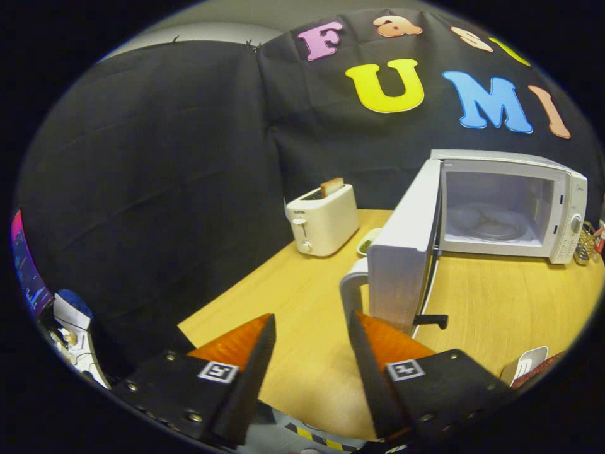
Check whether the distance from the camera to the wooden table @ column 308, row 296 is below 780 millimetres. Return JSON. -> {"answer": true}
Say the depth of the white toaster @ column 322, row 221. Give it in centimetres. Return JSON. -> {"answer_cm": 48.3}
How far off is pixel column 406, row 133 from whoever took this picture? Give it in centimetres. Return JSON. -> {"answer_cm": 63.8}
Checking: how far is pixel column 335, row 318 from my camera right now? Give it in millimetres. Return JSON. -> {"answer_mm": 321}
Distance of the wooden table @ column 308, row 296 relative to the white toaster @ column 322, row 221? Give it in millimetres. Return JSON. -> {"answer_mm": 201}
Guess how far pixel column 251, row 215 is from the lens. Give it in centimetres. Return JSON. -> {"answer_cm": 86.8}
